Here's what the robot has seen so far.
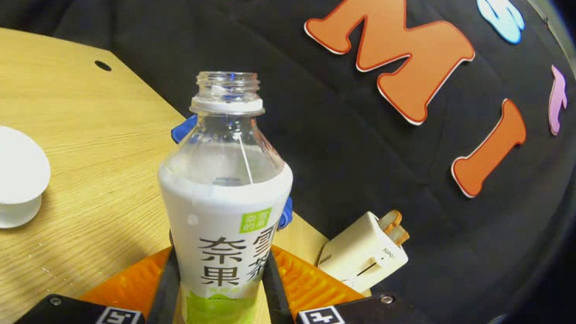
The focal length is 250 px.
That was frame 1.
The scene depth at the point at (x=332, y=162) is 59.1 centimeters.
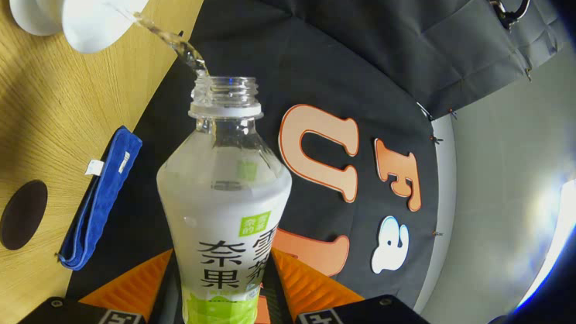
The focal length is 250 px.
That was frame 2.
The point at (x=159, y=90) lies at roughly 51.7 centimeters from the camera.
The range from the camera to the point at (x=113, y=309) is 6.1 centimeters.
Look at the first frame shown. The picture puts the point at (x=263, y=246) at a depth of 10.7 centimeters.
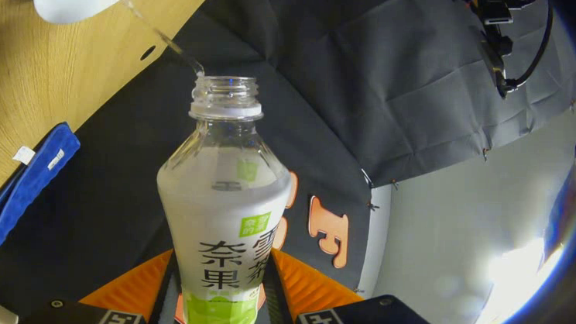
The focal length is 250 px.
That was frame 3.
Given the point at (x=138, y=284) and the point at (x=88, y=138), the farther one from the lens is the point at (x=88, y=138).
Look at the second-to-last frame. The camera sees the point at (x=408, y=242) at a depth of 91.1 centimeters.
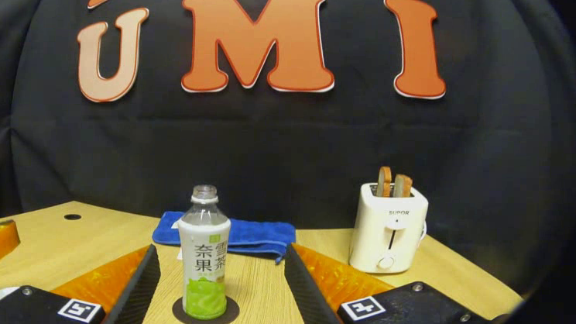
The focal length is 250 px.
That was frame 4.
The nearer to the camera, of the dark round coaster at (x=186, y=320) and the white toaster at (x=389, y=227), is the dark round coaster.
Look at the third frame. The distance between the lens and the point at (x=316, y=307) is 8.7 centimeters.
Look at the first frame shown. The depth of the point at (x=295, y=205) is 63.6 centimeters.
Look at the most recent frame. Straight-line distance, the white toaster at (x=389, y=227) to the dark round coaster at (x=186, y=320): 31.7 centimeters.
